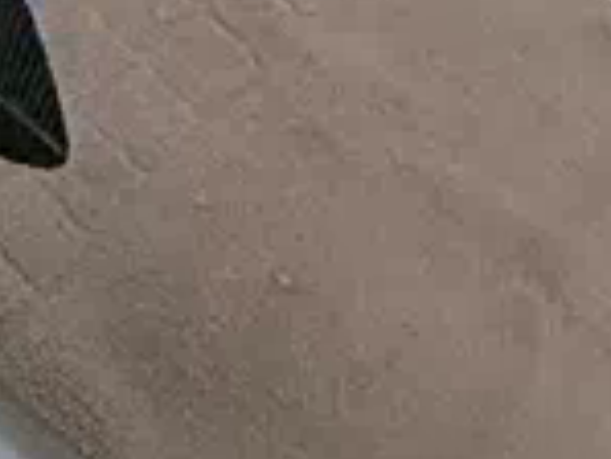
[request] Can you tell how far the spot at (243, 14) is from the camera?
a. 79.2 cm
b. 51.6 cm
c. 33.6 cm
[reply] c
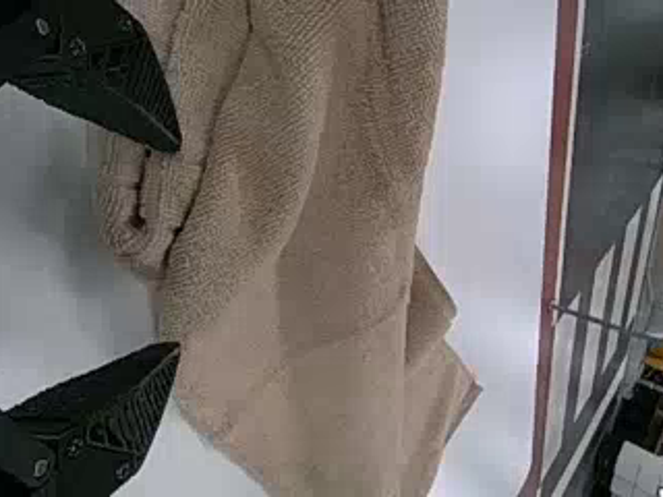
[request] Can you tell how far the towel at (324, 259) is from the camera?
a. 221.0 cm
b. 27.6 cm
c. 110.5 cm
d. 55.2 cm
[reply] b
